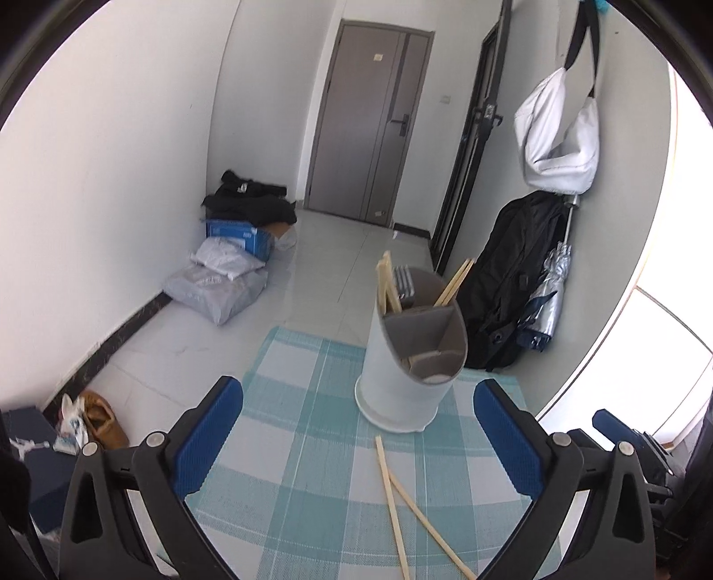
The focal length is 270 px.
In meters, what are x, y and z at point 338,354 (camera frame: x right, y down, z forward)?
(-0.027, 0.076, 0.415)

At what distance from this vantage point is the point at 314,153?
221.0 centimetres

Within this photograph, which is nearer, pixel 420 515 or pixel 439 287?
pixel 420 515

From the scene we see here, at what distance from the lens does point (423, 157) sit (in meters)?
2.077

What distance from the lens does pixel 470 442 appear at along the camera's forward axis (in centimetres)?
31.1

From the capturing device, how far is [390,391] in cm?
27.5

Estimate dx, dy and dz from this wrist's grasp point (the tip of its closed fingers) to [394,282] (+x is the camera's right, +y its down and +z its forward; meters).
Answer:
(0.040, -0.058, 0.152)

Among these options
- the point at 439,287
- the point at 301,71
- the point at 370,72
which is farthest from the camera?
the point at 370,72

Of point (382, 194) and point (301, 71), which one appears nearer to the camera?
point (301, 71)

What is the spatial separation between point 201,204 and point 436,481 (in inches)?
52.11

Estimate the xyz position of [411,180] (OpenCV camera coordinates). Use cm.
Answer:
(48.4, -108.4, 221.0)

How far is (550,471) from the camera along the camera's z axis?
0.052 metres

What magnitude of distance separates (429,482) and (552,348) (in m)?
0.386

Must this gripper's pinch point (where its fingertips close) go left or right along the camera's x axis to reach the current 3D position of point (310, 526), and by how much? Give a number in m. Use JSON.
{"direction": "left", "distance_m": 0.043}

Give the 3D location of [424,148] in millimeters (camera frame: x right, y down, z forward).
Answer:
(590, -1331, 2032)

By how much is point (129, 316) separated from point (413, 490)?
1.082 meters

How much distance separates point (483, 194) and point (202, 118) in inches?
49.46

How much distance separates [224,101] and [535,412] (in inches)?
64.09

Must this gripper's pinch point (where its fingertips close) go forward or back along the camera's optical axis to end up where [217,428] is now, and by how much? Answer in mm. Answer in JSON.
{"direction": "back", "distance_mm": 50}

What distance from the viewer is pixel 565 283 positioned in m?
0.445

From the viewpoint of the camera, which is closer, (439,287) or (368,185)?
(439,287)

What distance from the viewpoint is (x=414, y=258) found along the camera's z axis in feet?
6.412

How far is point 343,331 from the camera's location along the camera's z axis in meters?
1.125

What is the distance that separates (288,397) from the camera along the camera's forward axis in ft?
1.077

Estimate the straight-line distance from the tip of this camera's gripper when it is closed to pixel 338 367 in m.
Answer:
0.269

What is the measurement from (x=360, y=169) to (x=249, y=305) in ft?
5.606

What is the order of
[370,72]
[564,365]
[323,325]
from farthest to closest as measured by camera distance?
[370,72]
[323,325]
[564,365]
